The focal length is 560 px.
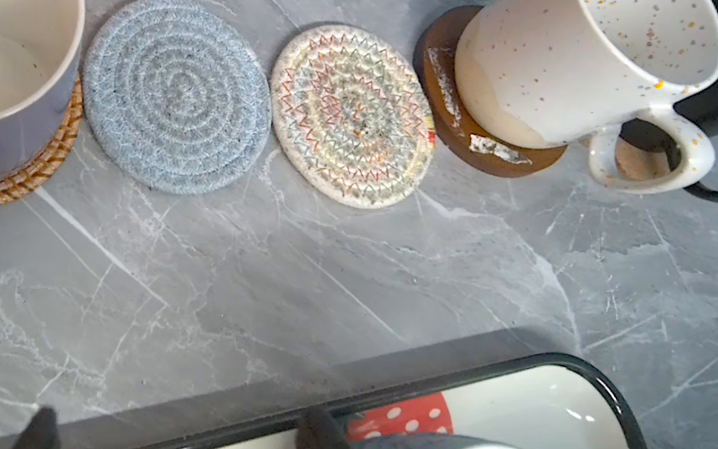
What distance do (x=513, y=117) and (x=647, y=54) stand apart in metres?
0.079

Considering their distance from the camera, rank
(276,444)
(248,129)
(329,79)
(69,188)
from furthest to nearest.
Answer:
1. (329,79)
2. (248,129)
3. (276,444)
4. (69,188)

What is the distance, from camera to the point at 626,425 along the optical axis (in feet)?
1.196

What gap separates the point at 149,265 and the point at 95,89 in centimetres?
8.8

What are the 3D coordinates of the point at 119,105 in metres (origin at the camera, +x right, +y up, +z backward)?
(-0.120, 0.055, -0.263)

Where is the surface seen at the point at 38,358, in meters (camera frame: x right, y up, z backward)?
(-0.138, -0.057, -0.230)

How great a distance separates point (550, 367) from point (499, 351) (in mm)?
23

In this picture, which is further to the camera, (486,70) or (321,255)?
(486,70)

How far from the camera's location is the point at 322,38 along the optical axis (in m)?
0.339

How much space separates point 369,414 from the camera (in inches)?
11.58

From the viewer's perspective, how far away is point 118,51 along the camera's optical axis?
0.881 ft

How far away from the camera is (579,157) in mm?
430

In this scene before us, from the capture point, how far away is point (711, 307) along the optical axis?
17.74 inches

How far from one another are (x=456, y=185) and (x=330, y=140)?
87mm

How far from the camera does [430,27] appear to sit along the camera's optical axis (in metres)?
0.383

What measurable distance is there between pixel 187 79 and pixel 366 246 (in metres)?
0.130

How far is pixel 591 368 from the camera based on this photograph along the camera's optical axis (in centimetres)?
36.2

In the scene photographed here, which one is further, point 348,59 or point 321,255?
point 348,59

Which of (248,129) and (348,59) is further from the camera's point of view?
(348,59)

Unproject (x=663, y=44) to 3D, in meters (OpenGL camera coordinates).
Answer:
(0.155, 0.094, -0.355)

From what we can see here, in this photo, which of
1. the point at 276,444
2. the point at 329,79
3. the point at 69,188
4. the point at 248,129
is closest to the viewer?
the point at 69,188

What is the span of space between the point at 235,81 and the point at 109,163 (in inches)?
3.28

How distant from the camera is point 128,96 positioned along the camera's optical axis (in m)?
0.267
